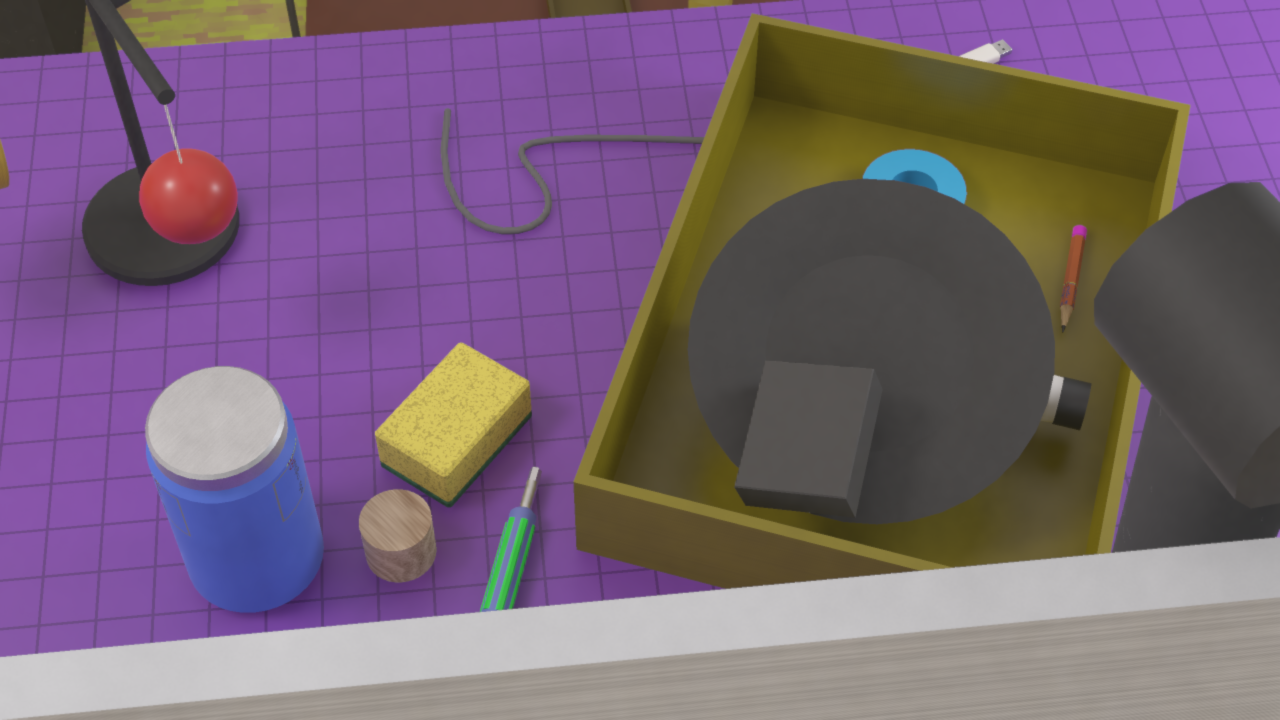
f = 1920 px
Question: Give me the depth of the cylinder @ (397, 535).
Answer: About 1.1 meters.

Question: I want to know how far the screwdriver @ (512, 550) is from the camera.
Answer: Somewhere near 1.1 meters.

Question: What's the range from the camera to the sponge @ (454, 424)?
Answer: I'd estimate 1.2 meters.

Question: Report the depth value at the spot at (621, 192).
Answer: About 1.3 meters from the camera.

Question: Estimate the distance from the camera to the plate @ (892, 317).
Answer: Looks like 1.2 meters.

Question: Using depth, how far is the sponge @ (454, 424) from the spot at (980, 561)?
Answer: ~0.3 meters

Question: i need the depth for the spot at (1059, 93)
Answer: 1.3 meters or so.

